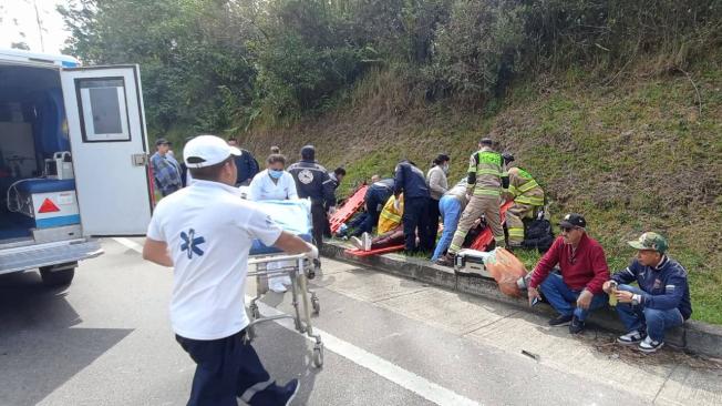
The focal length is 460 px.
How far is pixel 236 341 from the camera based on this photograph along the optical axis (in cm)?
246

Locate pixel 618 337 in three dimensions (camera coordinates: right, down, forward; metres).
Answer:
(2.27, 1.19, 4.09)

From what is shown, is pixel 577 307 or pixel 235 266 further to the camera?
pixel 577 307

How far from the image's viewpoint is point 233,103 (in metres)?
16.1

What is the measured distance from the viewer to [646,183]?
621cm

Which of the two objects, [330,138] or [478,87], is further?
[330,138]

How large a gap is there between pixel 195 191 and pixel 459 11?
8.24 meters

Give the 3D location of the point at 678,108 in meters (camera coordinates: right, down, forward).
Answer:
(4.67, -1.39, 6.82)

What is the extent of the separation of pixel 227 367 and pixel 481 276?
11.5 ft

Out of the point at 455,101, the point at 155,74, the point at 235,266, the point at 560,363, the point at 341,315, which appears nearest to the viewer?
the point at 235,266

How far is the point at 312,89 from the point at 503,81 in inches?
220

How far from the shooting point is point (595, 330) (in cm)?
435

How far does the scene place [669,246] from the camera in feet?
17.3

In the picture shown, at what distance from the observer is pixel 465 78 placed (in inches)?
368

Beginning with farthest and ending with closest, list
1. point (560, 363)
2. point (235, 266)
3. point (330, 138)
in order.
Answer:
point (330, 138) > point (560, 363) > point (235, 266)

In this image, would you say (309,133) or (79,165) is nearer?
(79,165)

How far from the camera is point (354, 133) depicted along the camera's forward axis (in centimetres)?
1172

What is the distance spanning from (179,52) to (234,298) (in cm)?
1862

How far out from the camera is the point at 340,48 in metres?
12.4

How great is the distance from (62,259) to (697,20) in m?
9.48

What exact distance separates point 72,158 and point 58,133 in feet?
6.04

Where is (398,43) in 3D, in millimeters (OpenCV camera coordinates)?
(869, -3722, 10852)

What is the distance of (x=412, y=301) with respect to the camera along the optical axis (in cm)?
524
